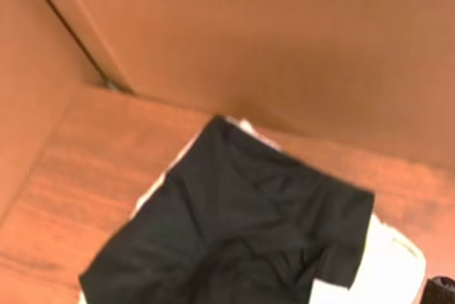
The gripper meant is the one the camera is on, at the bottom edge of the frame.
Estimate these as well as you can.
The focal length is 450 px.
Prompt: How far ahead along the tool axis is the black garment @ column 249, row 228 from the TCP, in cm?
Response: about 27.4 cm

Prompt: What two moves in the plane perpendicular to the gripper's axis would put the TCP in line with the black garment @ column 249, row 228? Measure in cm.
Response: 3.9 cm right, 19.7 cm down

